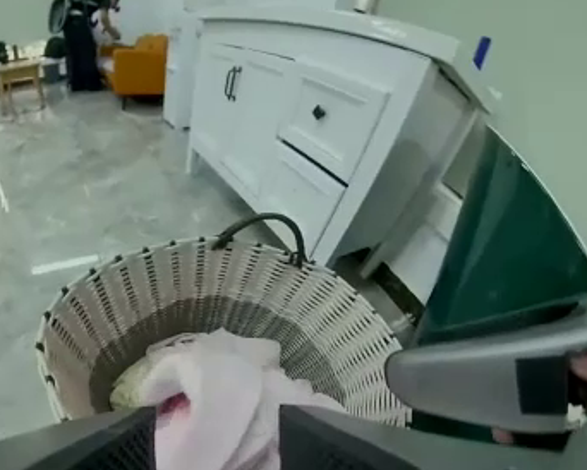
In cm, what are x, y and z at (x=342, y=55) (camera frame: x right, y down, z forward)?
(12.6, -40.6, 56.2)

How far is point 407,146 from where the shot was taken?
1.985 feet

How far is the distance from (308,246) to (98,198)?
92.9 centimetres

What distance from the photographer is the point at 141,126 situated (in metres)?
1.721

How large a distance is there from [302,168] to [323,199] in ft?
0.352

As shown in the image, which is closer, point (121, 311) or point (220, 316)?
point (121, 311)

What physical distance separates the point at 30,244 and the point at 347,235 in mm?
1068

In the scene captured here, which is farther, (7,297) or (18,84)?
(18,84)

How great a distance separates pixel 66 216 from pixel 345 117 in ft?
3.426

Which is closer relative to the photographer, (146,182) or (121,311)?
(121,311)

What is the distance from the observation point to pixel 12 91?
207.7cm

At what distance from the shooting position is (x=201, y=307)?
41.2 cm

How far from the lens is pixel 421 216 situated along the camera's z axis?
3.139 feet

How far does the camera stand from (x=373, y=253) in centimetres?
105.2

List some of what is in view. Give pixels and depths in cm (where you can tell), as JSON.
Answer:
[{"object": "cloth", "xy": [217, 419]}, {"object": "basket", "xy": [242, 292], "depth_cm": 42.7}]

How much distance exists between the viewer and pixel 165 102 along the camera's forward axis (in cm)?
186.8

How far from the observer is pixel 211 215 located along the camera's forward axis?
108.8 cm

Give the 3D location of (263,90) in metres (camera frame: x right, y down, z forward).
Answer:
(-0.074, -0.448, 0.768)
